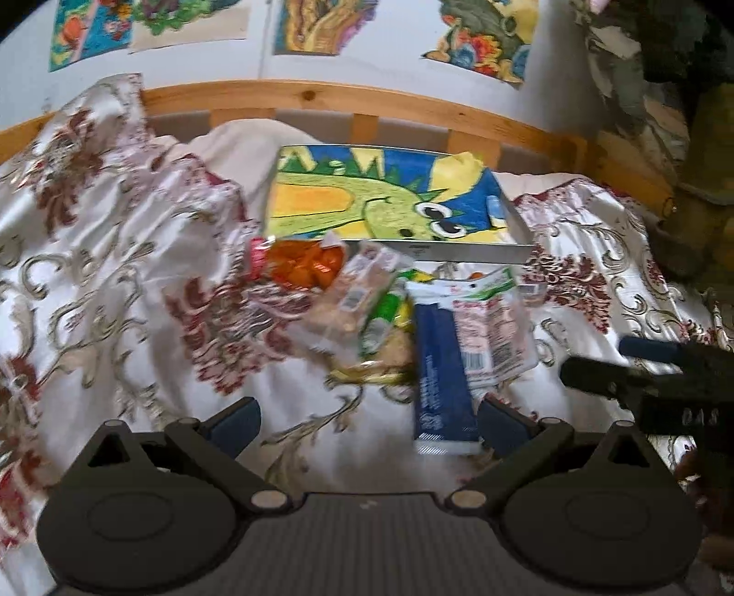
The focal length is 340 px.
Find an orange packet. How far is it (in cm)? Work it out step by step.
Location: (305, 268)
Edge pixels: (304, 289), (306, 240)
Size in pixels = sqrt((306 - 304)^2 + (289 - 240)^2) = 49 px
True size: about 4.9 cm
Depth = focal length * true size / size in pixels = 340 * 4.9 / 49 = 34.0 cm
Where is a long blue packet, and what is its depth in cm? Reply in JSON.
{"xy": [438, 367], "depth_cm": 24.4}
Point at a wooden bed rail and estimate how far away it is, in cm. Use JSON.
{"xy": [367, 99], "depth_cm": 50.1}
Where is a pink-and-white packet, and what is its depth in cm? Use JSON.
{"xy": [493, 330], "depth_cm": 28.7}
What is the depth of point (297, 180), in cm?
47.9
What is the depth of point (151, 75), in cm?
42.6
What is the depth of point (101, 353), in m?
0.181
